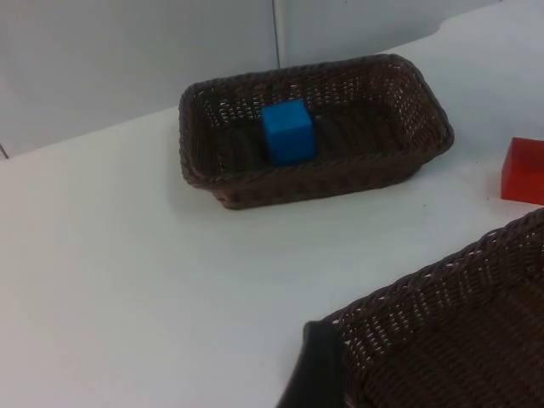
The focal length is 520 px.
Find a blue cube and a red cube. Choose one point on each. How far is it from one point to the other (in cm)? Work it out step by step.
Blue cube: at (288, 131), depth ≈ 58.4 cm
Red cube: at (524, 170), depth ≈ 54.2 cm
Offset across the image ≈ 24.7 cm
Depth offset = 58.4 - 54.2 = 4.2 cm
Total distance = √(offset across the image² + depth offset²) = √(24.7² + 4.2²) = 25.1 cm
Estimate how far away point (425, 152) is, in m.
0.542
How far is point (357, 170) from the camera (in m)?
0.549
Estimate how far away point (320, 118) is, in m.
0.680
